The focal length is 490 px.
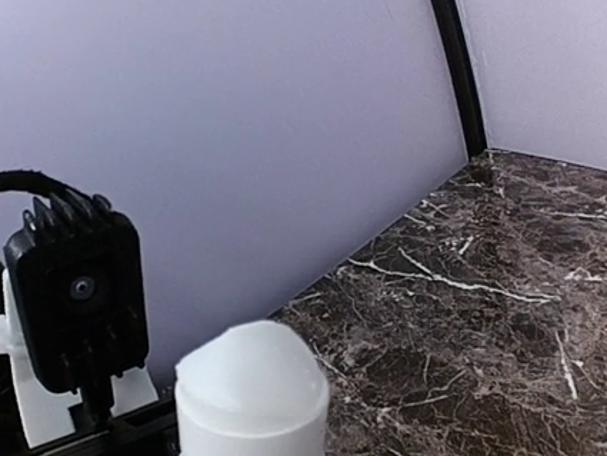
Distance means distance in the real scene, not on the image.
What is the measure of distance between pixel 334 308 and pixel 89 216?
494 millimetres

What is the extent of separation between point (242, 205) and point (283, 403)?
0.57m

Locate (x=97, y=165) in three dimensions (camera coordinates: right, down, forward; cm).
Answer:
(-22.3, -7.0, 49.9)

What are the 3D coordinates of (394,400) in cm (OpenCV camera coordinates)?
(9.0, 16.4, 44.6)

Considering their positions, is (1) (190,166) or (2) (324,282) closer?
(1) (190,166)

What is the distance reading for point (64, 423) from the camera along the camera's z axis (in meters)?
0.14

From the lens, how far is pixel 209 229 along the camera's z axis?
60.0cm

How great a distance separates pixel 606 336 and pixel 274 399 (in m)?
0.48

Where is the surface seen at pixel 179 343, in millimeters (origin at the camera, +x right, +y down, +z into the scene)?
(-160, 151, 610)

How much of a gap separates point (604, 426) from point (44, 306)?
423 mm

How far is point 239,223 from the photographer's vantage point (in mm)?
623

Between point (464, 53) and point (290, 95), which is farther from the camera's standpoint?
point (464, 53)

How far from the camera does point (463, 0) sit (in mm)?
721

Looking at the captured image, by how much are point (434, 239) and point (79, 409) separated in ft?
1.85

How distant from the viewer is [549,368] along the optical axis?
1.355 ft

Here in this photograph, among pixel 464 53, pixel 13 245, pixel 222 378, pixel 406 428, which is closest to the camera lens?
pixel 222 378

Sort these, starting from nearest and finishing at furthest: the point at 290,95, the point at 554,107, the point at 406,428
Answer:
the point at 406,428, the point at 290,95, the point at 554,107

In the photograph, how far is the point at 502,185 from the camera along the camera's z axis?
0.70 meters

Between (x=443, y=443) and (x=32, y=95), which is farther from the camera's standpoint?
(x=32, y=95)

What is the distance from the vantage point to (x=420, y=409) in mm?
427

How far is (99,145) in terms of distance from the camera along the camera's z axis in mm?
495

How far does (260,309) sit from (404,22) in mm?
491

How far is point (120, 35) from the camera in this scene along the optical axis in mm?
479
